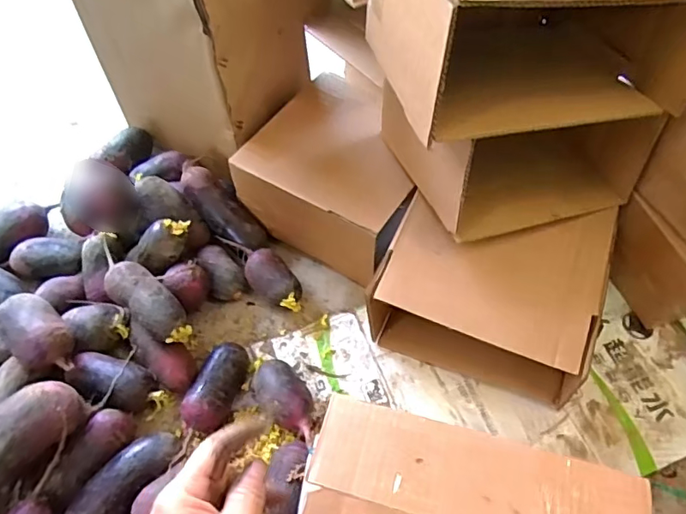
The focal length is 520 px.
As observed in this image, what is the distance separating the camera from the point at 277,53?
0.771m

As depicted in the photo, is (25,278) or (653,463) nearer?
(653,463)

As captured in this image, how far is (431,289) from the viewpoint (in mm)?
650

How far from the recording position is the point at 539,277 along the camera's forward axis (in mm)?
646

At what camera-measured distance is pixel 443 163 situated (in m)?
0.597

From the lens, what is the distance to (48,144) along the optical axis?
101.5 cm

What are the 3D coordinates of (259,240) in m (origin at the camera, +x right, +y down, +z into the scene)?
(-0.130, -0.026, 0.815)

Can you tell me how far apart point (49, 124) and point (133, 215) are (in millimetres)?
359

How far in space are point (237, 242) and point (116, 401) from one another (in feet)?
0.918

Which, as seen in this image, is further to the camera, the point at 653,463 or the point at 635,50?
the point at 653,463

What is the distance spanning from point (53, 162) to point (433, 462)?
3.059 ft

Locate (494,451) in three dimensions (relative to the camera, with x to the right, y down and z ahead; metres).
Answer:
(0.116, 0.150, 0.402)

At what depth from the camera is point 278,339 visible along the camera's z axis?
0.760m

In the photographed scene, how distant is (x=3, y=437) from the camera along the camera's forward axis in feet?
1.867

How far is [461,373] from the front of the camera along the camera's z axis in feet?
2.387

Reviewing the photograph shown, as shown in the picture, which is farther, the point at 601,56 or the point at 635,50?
the point at 601,56

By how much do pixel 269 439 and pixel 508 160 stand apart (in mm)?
462

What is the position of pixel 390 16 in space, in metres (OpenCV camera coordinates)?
(0.050, -0.255, 0.553)

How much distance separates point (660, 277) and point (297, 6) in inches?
25.02

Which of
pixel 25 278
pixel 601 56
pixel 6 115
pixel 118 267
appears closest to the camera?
pixel 601 56

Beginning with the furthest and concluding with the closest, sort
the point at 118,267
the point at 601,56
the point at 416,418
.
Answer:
the point at 118,267
the point at 601,56
the point at 416,418

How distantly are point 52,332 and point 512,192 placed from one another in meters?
0.607

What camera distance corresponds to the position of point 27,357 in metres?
0.650
